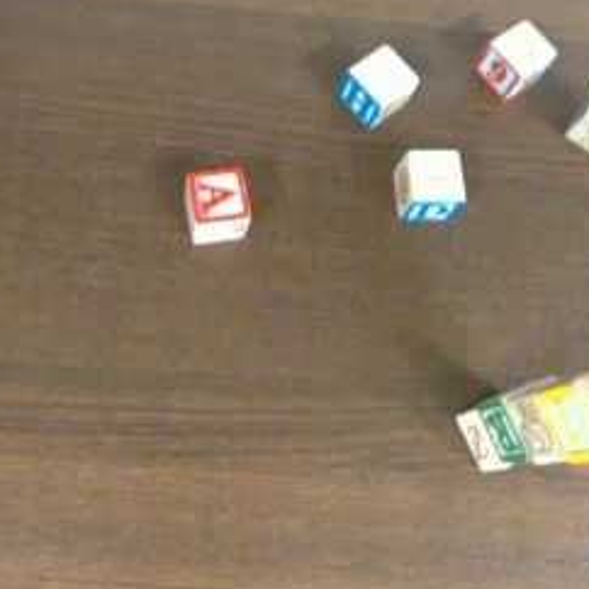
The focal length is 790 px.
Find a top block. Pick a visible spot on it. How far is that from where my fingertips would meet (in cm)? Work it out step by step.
Where the fingertips would meet: at (228, 503), depth ~ 9.5 cm
Top block: at (383, 79), depth ~ 45.4 cm
Ahead = object depth - fingertip depth = 45.4 - 9.5 = 35.9 cm
Right of the fingertips ~ 8.5 cm
Down from the fingertips ~ -11.7 cm
Straight-line distance = sqrt(ahead**2 + right**2 + down**2) = sqrt(35.9**2 + 8.5**2 + (-11.7)**2) = 38.7 cm
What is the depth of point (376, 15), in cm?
50.7
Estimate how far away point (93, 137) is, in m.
0.46
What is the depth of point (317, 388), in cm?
41.7
